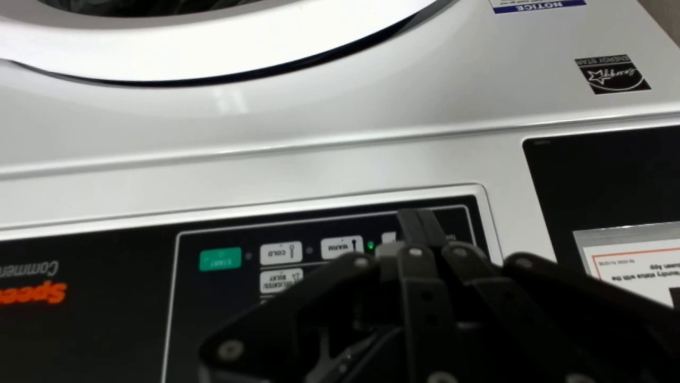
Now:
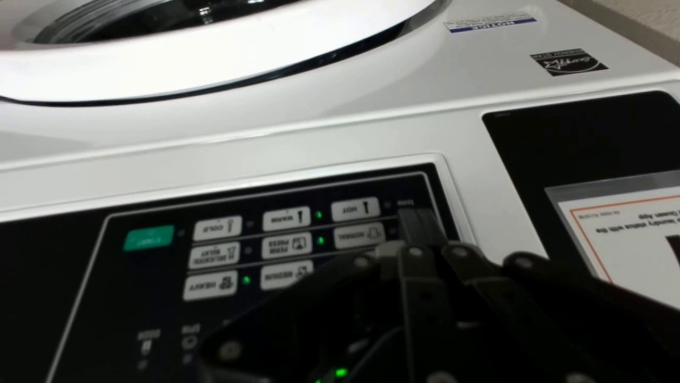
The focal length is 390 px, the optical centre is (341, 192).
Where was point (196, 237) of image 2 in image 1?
[263, 261]
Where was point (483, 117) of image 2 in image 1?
[524, 143]
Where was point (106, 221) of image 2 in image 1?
[178, 238]
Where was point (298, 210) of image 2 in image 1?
[352, 239]
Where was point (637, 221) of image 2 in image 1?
[647, 271]
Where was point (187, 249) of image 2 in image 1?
[256, 273]
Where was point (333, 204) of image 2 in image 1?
[384, 235]
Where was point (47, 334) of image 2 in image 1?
[151, 348]
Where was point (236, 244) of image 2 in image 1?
[299, 271]
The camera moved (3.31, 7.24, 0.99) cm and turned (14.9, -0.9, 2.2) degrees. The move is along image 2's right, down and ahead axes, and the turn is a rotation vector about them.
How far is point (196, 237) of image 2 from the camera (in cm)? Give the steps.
In image 1: (263, 261)
Lens distortion: small
Without the rotation = (263, 261) rotated by (-14.9, 0.9, -2.2) degrees = (268, 376)
Disparity in y = 376 - 237 = 139 px
Pixels from centre = 376 - 192 = 184 px
Depth = (focal length · move down - pixels from centre · move ahead) / disparity = (390 · 7.24 - 184 · 0.99) / 139 = (2823.6 - 182.16) / 139 = 2641.44 / 139 = 19.0 cm
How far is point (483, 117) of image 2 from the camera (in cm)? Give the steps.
In image 1: (524, 143)
Lens distortion: small
Without the rotation = (524, 143) rotated by (-14.9, 0.9, -2.2) degrees = (531, 238)
Disparity in y = 238 - 117 = 121 px
Pixels from centre = 238 - 192 = 46 px
Depth = (focal length · move down - pixels from centre · move ahead) / disparity = (390 · 7.24 - 46 · 0.99) / 121 = (2823.6 - 45.54) / 121 = 2778.06 / 121 = 23.0 cm
